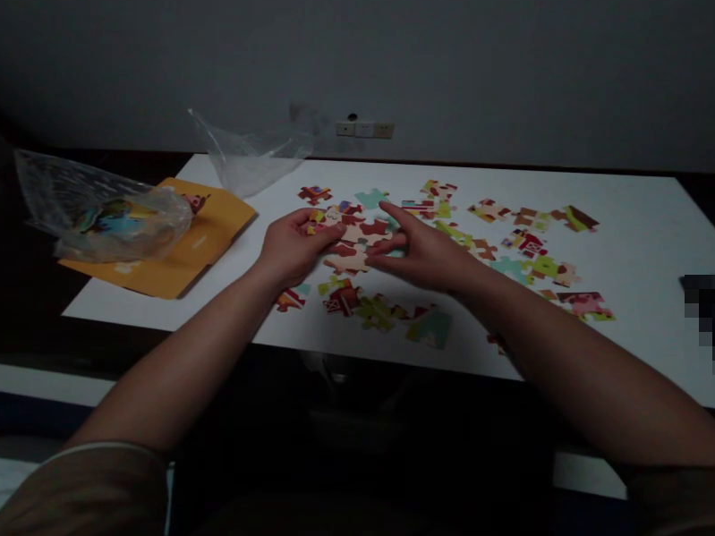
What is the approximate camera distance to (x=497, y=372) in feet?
1.130

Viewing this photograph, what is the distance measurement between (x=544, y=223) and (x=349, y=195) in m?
0.309

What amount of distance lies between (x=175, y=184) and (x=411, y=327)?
44.5 centimetres

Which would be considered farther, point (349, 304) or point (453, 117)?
point (453, 117)

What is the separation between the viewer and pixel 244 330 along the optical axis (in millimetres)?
313

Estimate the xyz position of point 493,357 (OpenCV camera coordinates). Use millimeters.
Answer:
(153, 134, 349)

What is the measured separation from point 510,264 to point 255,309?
0.349 metres

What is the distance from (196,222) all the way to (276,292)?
0.179 meters

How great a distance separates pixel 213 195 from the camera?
39.1cm

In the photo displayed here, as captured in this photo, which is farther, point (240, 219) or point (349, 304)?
point (240, 219)

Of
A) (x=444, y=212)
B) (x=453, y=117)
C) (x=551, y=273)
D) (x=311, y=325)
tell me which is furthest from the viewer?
(x=453, y=117)

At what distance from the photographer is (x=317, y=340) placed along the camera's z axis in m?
0.350

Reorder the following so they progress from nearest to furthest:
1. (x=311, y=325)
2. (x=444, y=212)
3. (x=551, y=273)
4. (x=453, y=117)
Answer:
1. (x=311, y=325)
2. (x=551, y=273)
3. (x=444, y=212)
4. (x=453, y=117)

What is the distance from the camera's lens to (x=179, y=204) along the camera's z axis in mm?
242

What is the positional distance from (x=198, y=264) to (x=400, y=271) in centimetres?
27.3

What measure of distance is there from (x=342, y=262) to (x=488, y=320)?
197 millimetres

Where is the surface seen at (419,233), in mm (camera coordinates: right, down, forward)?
(72, -54, 330)

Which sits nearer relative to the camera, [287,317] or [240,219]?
[287,317]

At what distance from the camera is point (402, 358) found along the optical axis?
1.134 ft

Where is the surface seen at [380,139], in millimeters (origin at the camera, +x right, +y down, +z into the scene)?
(105, -782, 1223)

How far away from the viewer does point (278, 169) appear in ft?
1.578

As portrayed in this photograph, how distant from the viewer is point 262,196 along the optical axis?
0.472 metres

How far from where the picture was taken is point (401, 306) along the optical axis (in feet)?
1.217
